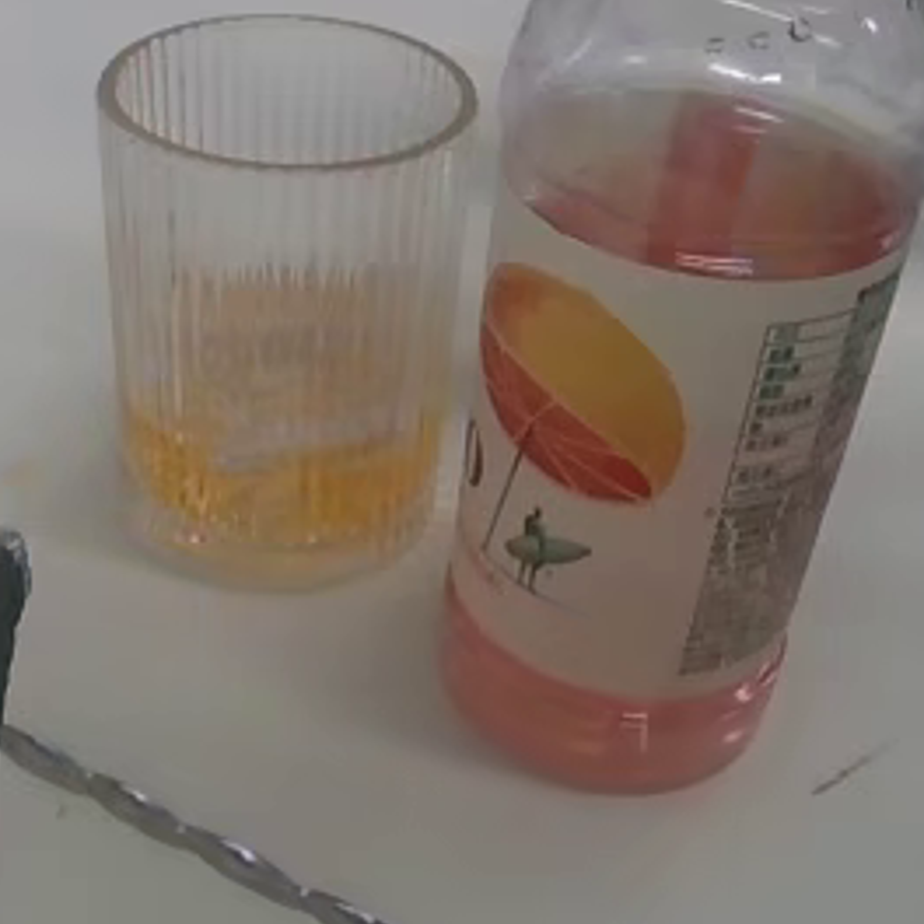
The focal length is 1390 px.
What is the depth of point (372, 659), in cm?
26.5
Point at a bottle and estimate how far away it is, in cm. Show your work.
Location: (729, 71)
Opposite edges: (502, 157), (919, 204)
Apparent size = √((919 − 502)² + (204 − 157)²) = 420 px
Actual size ≈ 5.6 cm
Distance = focal length × actual size ÷ apparent size = 1390 × 5.6 ÷ 420 = 18.5 cm
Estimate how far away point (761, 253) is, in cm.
18.2
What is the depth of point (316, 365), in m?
0.244
